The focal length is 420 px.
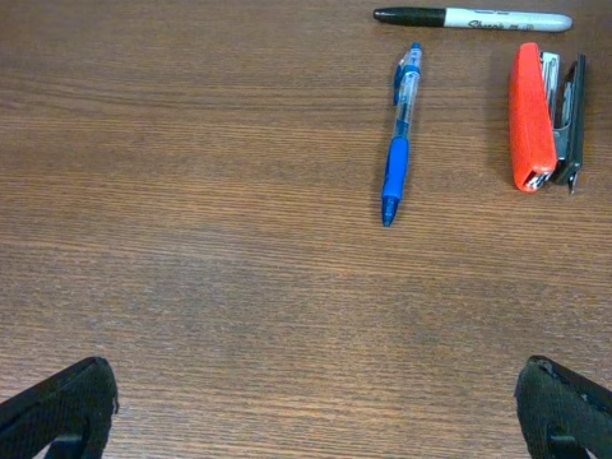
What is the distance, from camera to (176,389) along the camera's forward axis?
0.197 meters

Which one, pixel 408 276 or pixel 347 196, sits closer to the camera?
pixel 408 276

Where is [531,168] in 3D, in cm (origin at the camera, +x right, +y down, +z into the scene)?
(11.9, -3.2, 21.4)

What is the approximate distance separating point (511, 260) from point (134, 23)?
32.2 centimetres

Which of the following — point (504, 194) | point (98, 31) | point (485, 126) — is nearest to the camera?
point (504, 194)

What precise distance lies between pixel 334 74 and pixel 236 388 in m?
0.208

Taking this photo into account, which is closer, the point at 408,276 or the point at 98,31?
the point at 408,276

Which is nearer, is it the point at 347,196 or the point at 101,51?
the point at 347,196

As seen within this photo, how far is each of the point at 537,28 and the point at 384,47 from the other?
0.107 meters

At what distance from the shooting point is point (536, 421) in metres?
0.086

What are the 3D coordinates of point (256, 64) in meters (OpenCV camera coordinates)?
(-0.035, -0.117, 0.295)

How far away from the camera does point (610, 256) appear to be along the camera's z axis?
0.207 meters

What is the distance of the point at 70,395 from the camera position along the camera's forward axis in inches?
3.17

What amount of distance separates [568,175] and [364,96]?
0.430ft

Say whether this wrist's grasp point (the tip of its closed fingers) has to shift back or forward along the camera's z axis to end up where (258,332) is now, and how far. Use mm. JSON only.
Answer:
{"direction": "forward", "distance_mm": 111}

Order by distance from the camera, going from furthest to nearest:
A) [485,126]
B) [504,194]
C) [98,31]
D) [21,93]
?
[98,31] > [21,93] > [485,126] > [504,194]

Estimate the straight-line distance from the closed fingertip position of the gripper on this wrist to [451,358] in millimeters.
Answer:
120

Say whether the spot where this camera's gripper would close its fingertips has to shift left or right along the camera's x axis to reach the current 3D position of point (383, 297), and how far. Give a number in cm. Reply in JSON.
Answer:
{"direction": "right", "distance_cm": 3.7}

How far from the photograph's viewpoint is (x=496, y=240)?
0.217m

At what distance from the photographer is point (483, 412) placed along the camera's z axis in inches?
7.08

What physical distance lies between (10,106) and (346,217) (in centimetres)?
25.1

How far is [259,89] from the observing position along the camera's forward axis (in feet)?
0.929

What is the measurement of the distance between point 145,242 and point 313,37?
0.189m

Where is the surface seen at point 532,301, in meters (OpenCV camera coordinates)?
(0.112, 0.036, 0.200)

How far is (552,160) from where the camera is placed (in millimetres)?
211

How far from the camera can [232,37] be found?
0.311m

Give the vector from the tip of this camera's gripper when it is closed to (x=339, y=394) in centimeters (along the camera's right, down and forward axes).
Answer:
(1.3, 4.2, 9.4)
